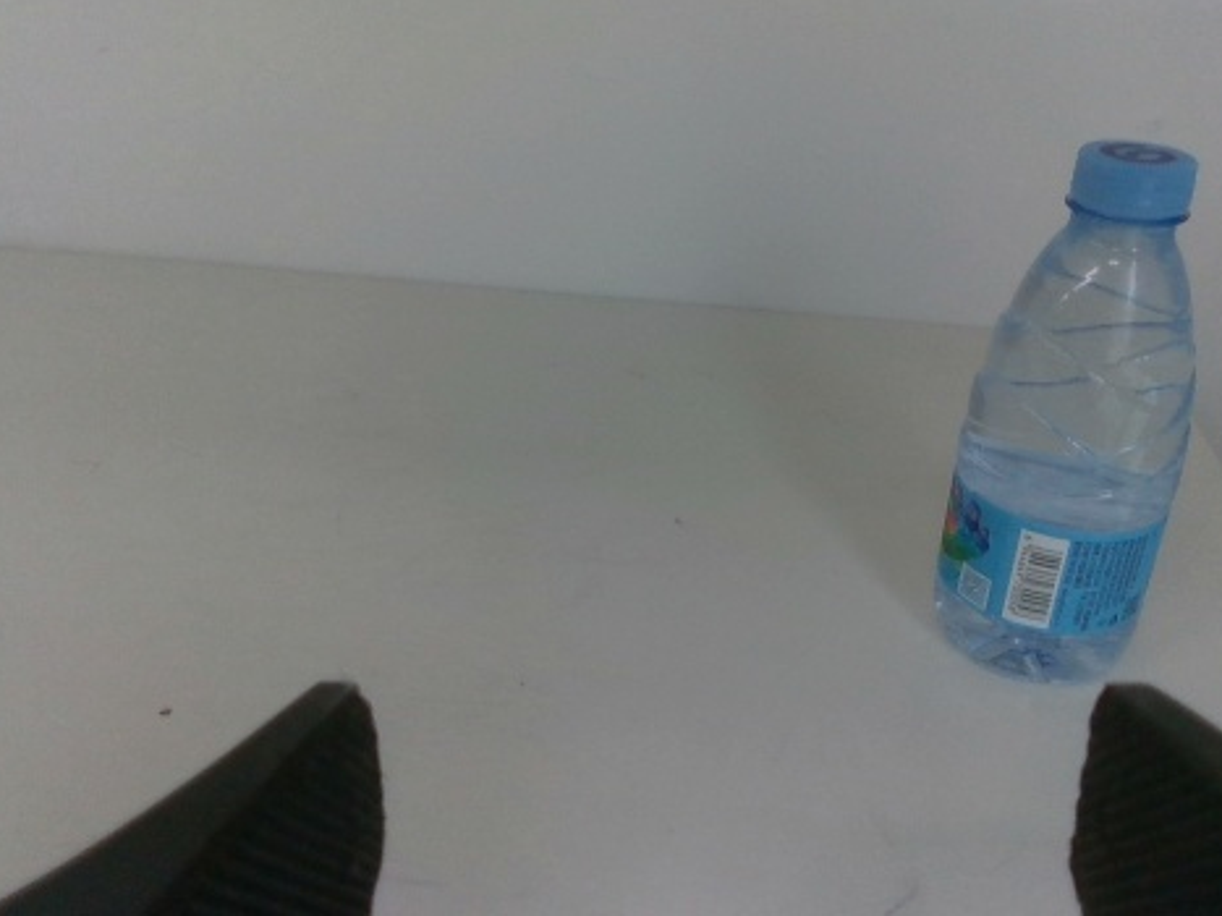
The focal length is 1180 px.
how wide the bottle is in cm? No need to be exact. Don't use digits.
six centimetres

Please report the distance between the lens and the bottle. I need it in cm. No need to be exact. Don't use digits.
thirty-five centimetres

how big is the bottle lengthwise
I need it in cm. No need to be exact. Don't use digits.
seventeen centimetres

